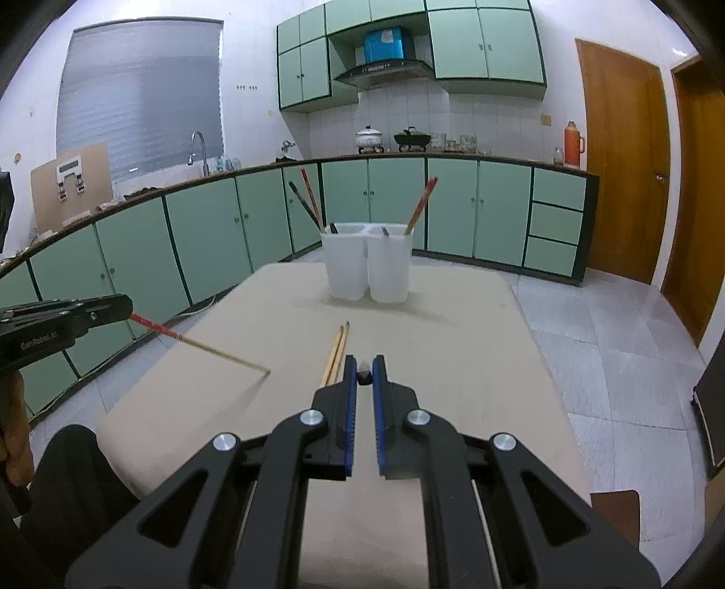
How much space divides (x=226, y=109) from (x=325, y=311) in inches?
92.27

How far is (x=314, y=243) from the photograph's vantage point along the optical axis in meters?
2.366

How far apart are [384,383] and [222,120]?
2.544m

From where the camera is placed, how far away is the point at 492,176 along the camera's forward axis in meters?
1.547

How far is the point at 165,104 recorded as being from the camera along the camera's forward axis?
50.65 inches

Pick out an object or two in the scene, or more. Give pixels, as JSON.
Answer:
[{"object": "red-ended chopstick", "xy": [199, 346]}]

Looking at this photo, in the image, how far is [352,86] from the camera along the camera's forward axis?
81.24 inches

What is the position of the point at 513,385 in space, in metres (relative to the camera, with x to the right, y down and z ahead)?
(0.181, 0.108, 0.290)

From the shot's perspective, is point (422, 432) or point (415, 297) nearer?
point (422, 432)

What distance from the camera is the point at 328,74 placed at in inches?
71.54

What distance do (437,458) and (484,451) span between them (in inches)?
0.72

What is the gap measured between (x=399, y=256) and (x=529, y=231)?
1580mm

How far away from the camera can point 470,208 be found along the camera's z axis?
172.7 cm

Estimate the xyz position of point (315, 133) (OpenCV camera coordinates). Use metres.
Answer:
(-0.528, -1.768, 2.626)

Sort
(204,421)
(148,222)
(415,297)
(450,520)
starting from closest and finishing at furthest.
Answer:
(450,520)
(204,421)
(415,297)
(148,222)

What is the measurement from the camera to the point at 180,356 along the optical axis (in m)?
0.366

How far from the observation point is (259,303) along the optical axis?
0.504 metres

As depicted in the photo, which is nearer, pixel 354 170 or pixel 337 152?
pixel 354 170
